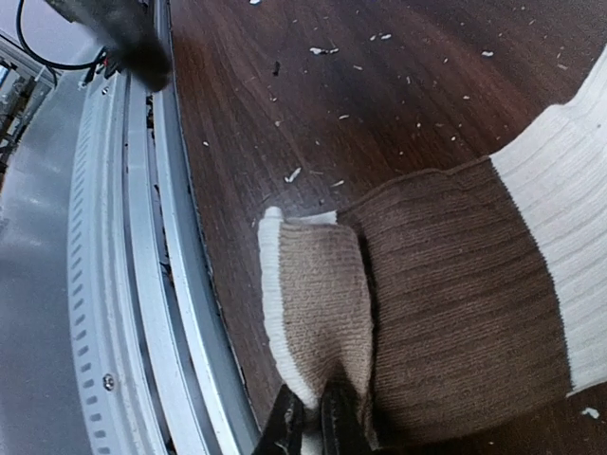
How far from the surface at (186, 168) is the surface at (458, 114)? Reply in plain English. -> In the real scene, the surface at (458, 114) and the surface at (186, 168) are separated by 14.2 centimetres, point to point.
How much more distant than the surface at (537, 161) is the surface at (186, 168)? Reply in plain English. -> The camera's distance to the surface at (186, 168) is greater than its distance to the surface at (537, 161) by 8.3 centimetres.
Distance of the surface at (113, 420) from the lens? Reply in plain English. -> The z-distance from the camera to the surface at (113, 420) is 13.7 centimetres.
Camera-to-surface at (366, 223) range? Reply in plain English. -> Looking through the camera, the surface at (366, 223) is about 11.2 centimetres away.
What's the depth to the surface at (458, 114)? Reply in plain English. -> Looking through the camera, the surface at (458, 114) is about 11.0 centimetres away.
